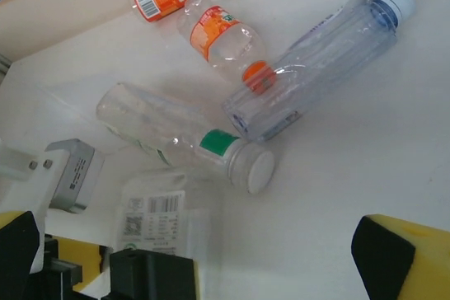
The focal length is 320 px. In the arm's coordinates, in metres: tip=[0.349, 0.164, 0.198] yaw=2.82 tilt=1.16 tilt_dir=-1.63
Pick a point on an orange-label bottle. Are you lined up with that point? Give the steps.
Orange-label bottle: at (214, 22)
Going straight down, the gripper lands at: (328, 297)
Gap right in the picture ≈ -0.052 m
Gap up in the picture ≈ 0.265 m
Picture right, in the arm's axes = (cos(yaw), sin(yaw)) = (cos(2.82), sin(2.82)) = (-0.949, 0.316)
Picture up, in the arm's axes = (-sin(yaw), cos(yaw)) = (-0.316, -0.949)
Move = gap right × picture right + gap up × picture up = -0.052 × (-0.949, 0.316) + 0.265 × (-0.316, -0.949) = (-0.034, -0.268) m
Target = tip + move = (0.349, 0.164) + (-0.034, -0.268) = (0.315, -0.104) m
Distance to move = √((-0.034)² + (-0.268)²) = 0.270 m
Lined up (within 0.02 m)? 0.270 ≥ 0.02, so no
